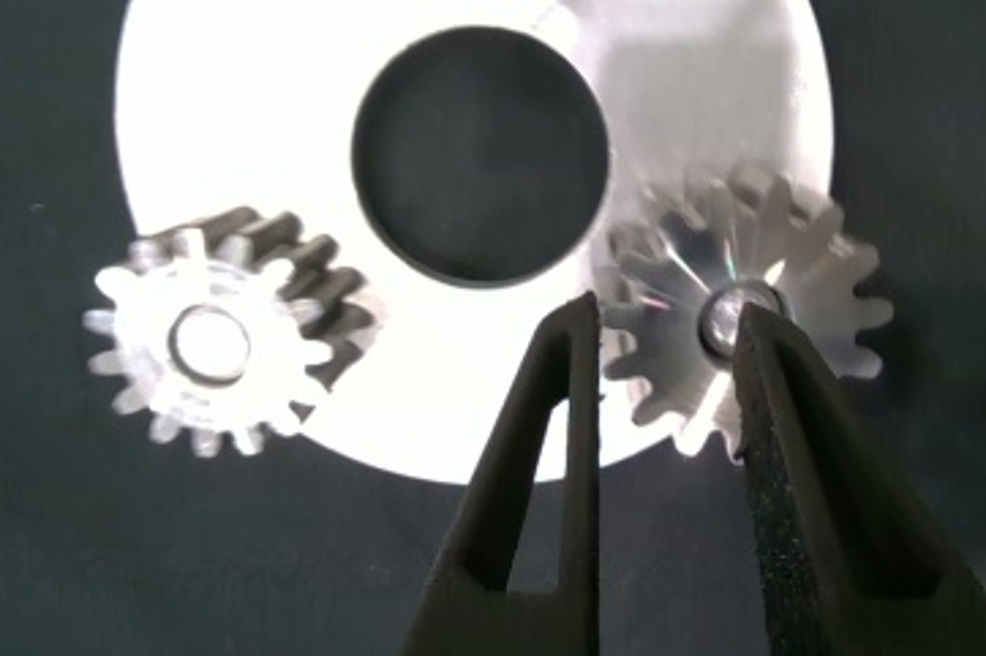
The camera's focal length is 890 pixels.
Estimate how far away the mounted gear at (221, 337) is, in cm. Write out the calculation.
True size ≈ 4.5 cm
Edge pixels: (107, 375), (348, 297)
Size in the image = √((348 - 107)² + (375 - 297)²) = 253 px
Distance = focal length × true size / size in the image = 890 × 4.5 / 253 = 15.8 cm
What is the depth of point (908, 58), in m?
0.184
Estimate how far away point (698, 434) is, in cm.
15.3
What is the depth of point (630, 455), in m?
0.206
